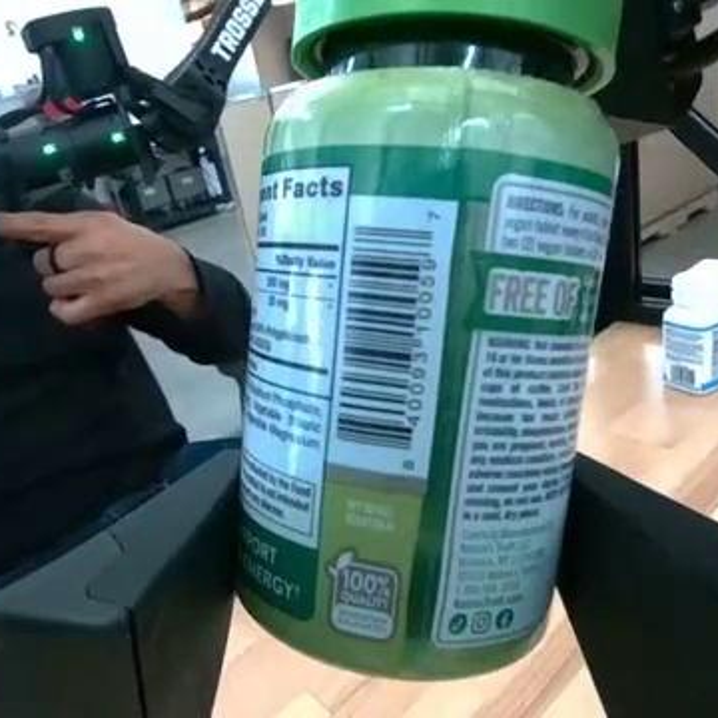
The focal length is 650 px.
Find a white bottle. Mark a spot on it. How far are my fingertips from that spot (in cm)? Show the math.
Where the fingertips would meet: pixel (389, 474), depth ~ 10.9 cm
White bottle: pixel (703, 318), depth ~ 45.3 cm
Ahead = object depth - fingertip depth = 45.3 - 10.9 = 34.4 cm
Right of the fingertips ~ 25.5 cm
Down from the fingertips ~ -5.1 cm
Straight-line distance = sqrt(ahead**2 + right**2 + down**2) = sqrt(34.4**2 + 25.5**2 + (-5.1)**2) = 43.1 cm
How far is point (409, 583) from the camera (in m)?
0.078
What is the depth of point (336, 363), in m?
0.077
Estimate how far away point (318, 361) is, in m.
0.079
